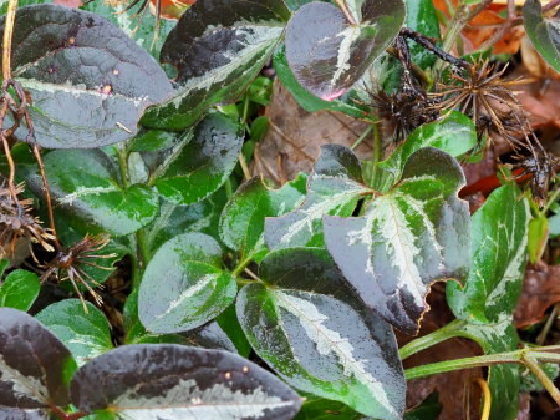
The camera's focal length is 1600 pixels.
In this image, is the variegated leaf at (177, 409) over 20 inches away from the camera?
No
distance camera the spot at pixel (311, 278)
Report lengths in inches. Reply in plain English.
The depth of the spot at pixel (311, 278) is 15.5 inches.
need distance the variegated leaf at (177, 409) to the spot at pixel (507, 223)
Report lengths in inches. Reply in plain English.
The segment joining the variegated leaf at (177, 409) and the spot at pixel (507, 223) has a length of 4.5 inches.
